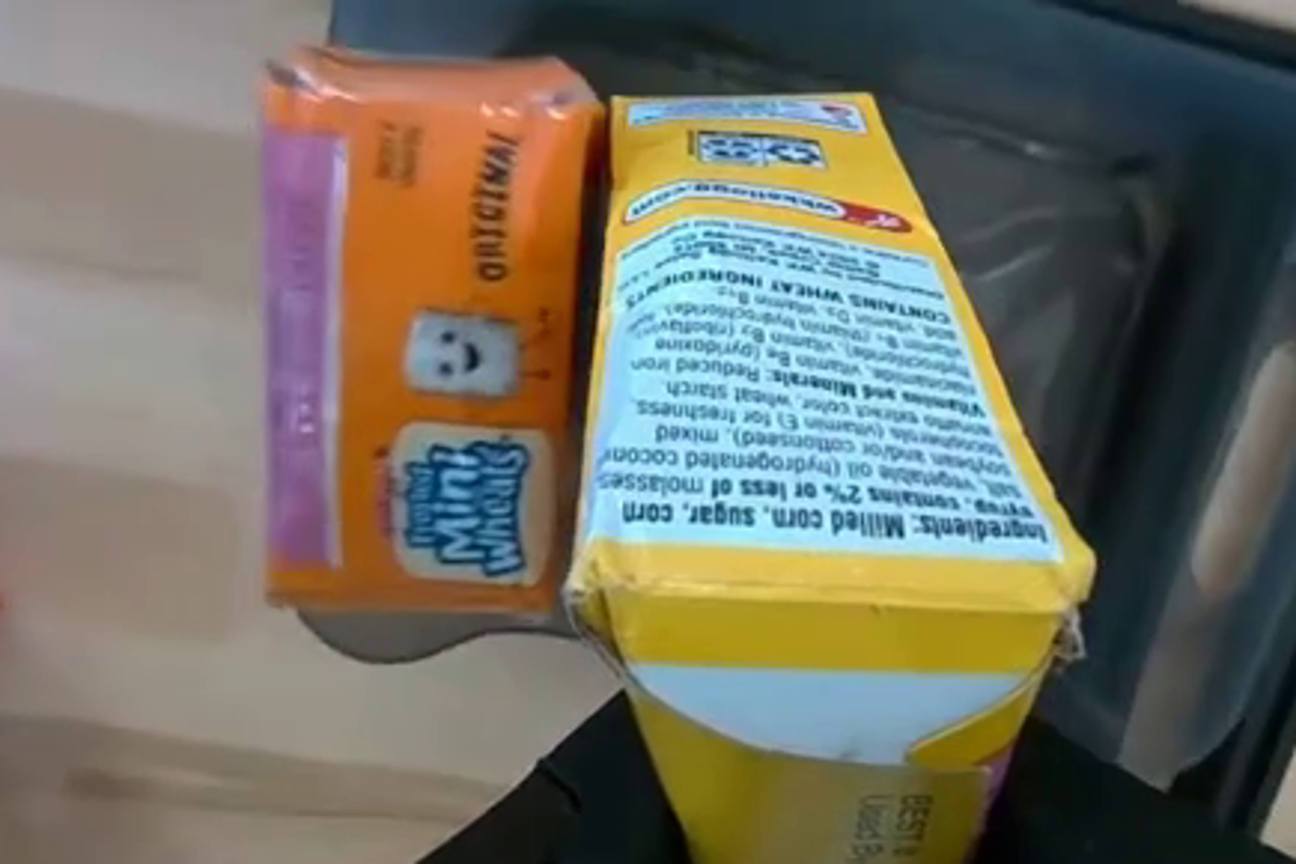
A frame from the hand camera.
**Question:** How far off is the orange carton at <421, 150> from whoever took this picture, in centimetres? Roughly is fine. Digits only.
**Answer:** 11

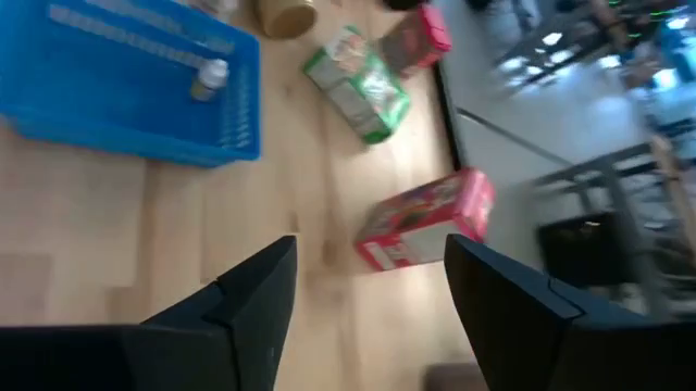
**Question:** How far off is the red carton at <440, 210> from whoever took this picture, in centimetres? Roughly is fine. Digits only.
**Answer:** 30

